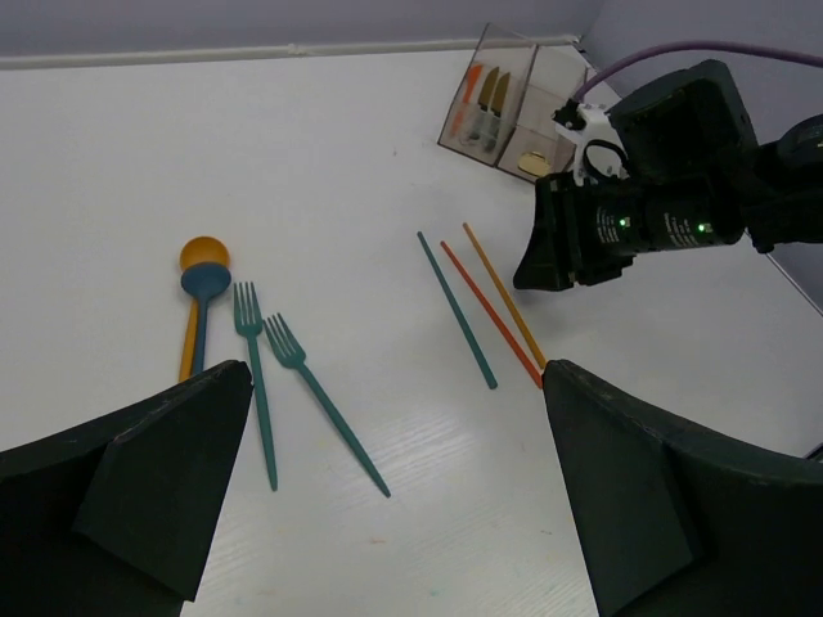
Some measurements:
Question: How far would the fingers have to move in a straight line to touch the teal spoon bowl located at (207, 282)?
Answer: Approx. 33.3 cm.

